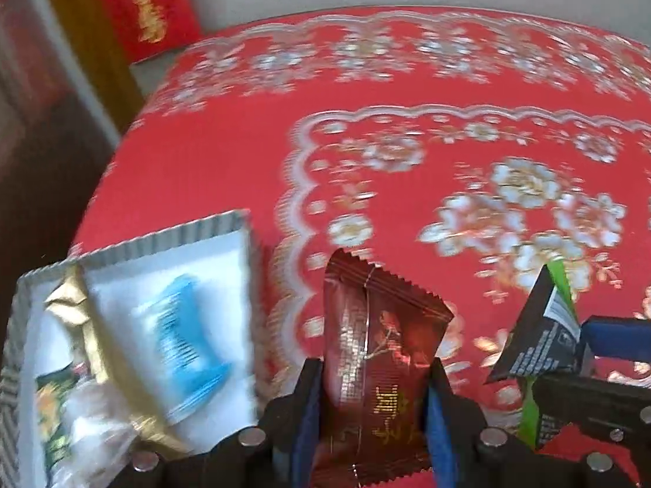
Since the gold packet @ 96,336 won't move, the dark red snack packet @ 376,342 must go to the left in the image to meet it.
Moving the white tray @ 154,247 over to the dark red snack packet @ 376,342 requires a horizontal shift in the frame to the right.
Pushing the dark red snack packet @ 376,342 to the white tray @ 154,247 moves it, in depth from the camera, farther
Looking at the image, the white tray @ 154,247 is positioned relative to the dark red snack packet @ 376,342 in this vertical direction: up.
